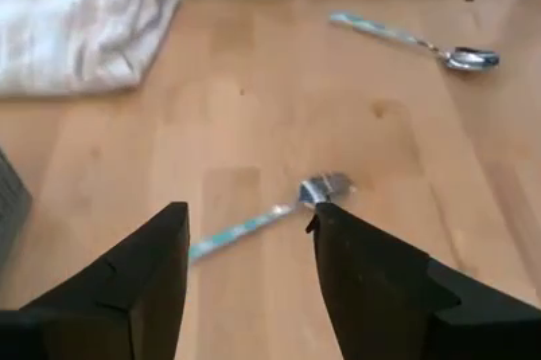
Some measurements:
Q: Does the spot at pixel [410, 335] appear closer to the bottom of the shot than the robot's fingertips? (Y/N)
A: Y.
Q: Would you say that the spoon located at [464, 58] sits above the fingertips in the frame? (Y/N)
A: Y.
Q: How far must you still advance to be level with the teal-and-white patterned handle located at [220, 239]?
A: 19.4 cm.
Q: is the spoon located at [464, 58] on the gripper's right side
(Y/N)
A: Y.
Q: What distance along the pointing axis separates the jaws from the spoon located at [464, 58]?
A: 34.3 cm.
